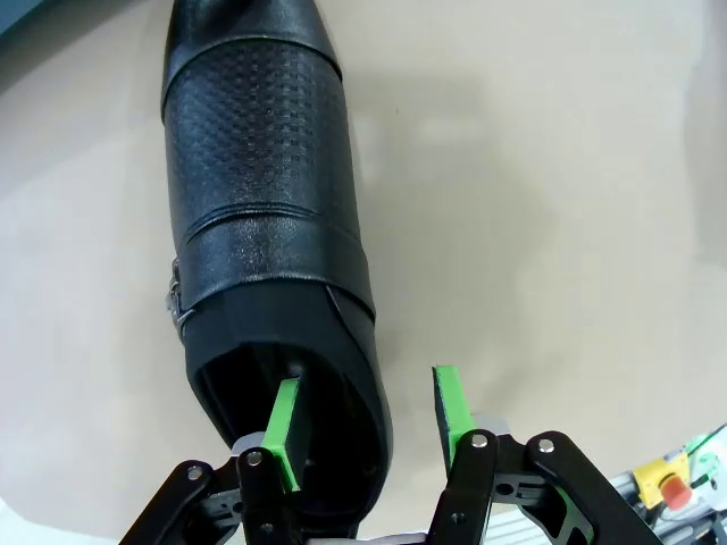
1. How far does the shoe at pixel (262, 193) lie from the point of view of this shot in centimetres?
The depth is 13.0cm.
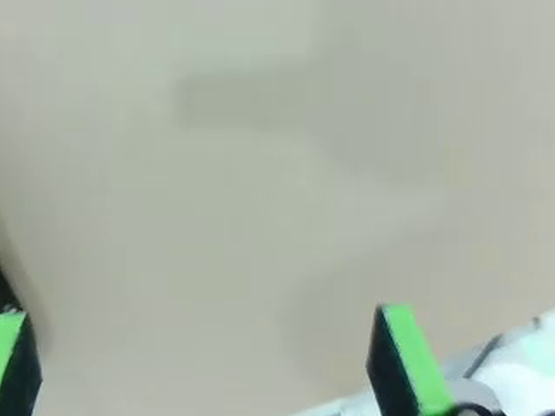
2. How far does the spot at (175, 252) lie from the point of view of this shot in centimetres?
The depth is 34.8cm.
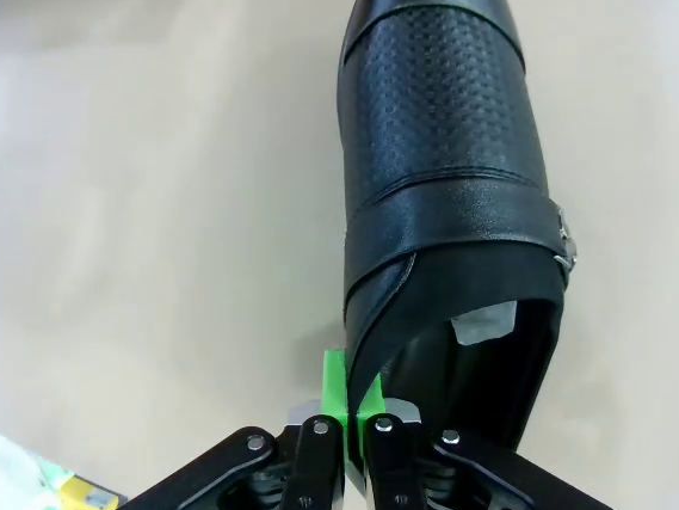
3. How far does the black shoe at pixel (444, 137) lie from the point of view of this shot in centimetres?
The depth is 11.9cm.
